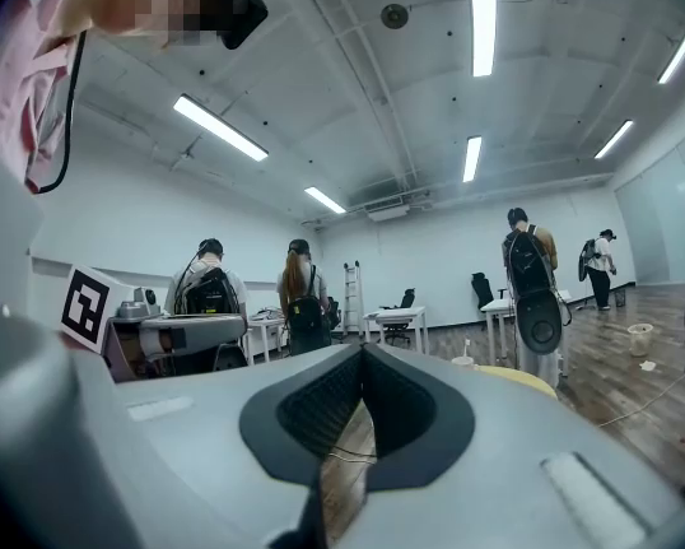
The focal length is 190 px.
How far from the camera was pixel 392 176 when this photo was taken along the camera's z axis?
362.7 cm

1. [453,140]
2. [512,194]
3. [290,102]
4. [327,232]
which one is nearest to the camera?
[290,102]

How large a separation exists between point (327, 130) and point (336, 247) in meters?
3.21

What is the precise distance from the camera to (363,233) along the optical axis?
16.194ft

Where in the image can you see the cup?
(467, 359)

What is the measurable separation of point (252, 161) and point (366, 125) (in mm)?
1903

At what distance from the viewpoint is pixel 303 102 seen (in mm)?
1889

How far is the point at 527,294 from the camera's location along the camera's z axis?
3.426 ft

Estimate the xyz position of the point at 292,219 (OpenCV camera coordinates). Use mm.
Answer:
(-1265, -1337, 4619)

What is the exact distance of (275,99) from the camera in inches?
70.52

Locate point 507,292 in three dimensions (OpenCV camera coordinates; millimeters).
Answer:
(3405, 457, 3196)

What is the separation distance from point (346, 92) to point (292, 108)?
74.7 centimetres

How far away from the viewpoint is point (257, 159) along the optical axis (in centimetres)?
213.4

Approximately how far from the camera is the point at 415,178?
3.72m

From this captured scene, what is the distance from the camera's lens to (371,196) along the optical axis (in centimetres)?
437.1

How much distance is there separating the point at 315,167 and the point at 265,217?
5.067 feet

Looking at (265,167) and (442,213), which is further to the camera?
(442,213)

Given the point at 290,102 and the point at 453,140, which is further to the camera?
the point at 453,140
